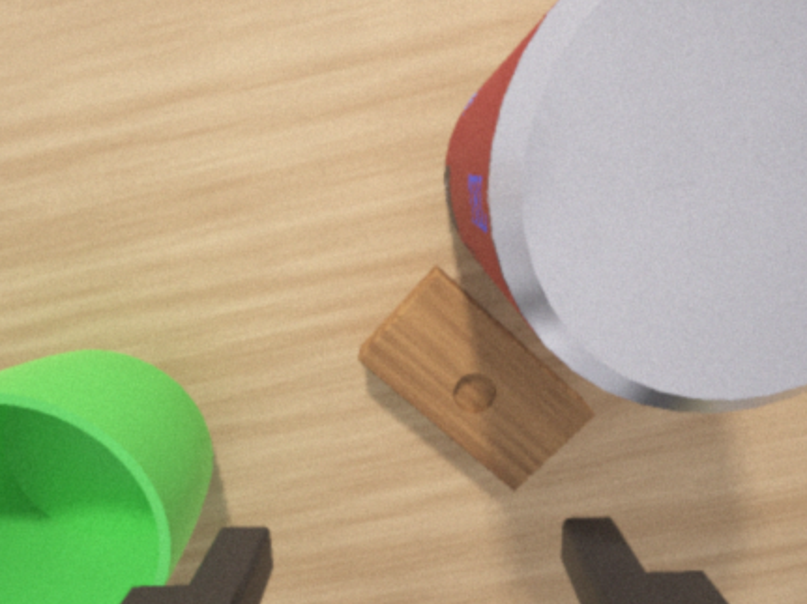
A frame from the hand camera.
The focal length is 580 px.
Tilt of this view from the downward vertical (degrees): 12
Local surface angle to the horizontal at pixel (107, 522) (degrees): 0
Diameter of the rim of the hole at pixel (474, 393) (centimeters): 1.4
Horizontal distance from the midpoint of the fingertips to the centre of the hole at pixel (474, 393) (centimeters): 3.3
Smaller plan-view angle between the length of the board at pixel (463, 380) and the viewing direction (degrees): 49
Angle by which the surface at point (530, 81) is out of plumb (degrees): 45
